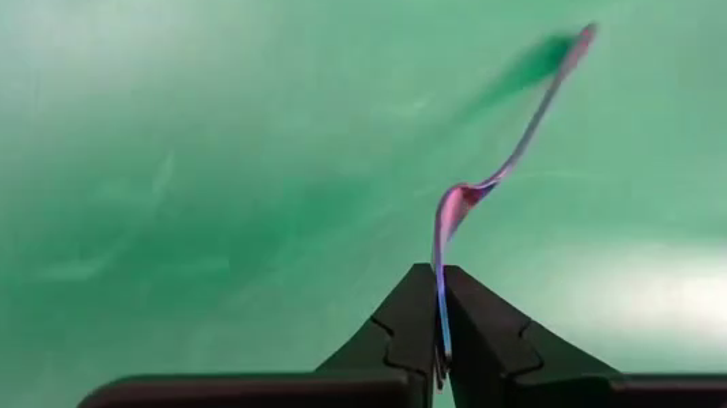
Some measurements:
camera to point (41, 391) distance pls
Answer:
11.4cm
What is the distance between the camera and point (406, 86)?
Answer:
15.7cm
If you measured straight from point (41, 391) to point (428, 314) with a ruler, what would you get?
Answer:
10.2cm
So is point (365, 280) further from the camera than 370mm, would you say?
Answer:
No
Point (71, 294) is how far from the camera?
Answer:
11.5cm
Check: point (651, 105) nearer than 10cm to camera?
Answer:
No
